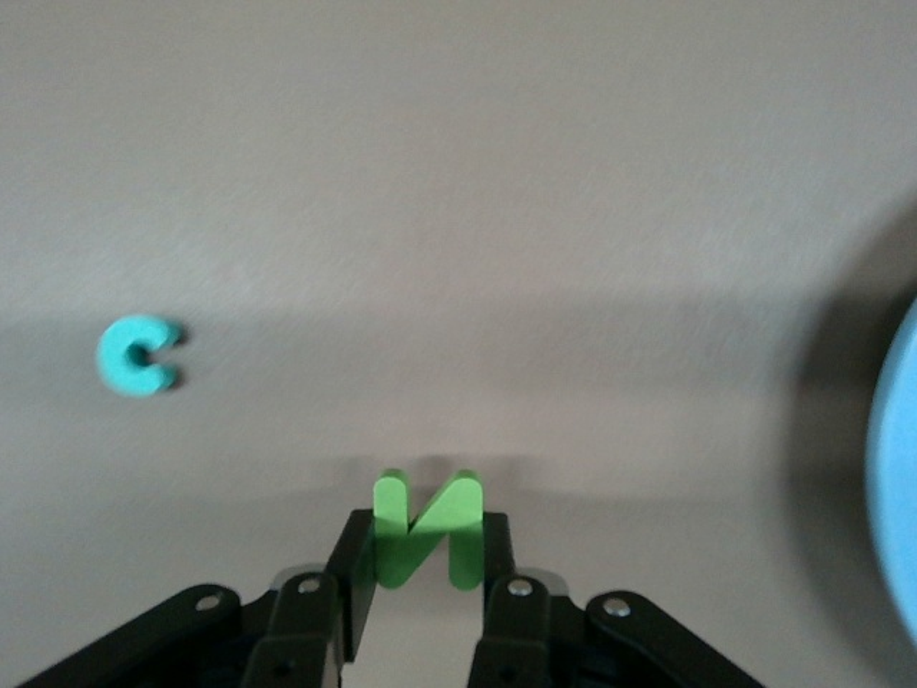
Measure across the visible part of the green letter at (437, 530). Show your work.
True span ≈ 3.0 cm
Opposite edges: (373, 530), (483, 530)
Span in pixels = 483 − 373 = 110 px
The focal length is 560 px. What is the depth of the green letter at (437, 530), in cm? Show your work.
Depth = focal length × true span / span in pixels = 560 × 3.0 / 110 = 15.3 cm
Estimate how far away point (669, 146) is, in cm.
17.2
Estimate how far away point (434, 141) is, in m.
0.174
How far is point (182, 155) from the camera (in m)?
0.178
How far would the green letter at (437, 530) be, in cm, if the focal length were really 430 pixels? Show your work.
Depth = focal length × true span / span in pixels = 430 × 3.0 / 110 = 11.7 cm
